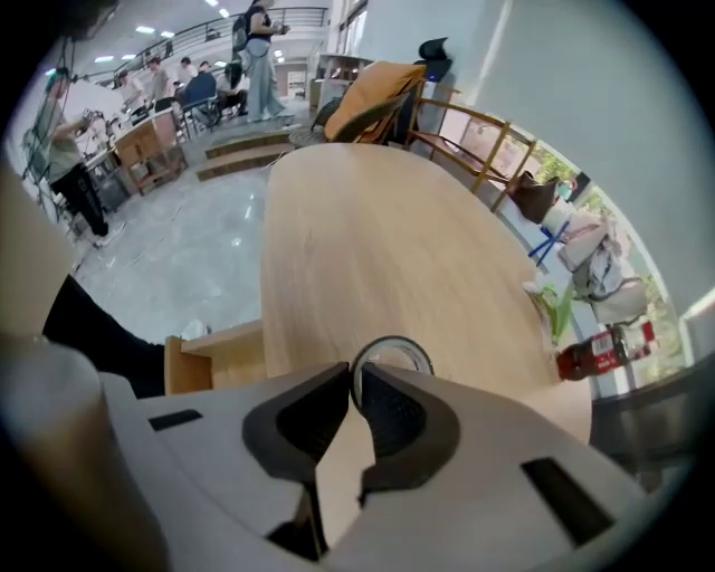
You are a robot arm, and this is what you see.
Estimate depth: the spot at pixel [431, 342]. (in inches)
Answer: About 6.5 in from the camera.
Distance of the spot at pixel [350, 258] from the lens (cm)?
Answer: Depth: 20.8 cm.
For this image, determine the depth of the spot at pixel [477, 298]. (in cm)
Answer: About 20.1 cm.
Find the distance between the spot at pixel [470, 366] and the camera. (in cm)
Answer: Roughly 15.4 cm from the viewpoint.
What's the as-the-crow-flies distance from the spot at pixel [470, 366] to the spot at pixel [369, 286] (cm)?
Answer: Close to 14.8 cm.
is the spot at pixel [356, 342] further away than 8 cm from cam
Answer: yes
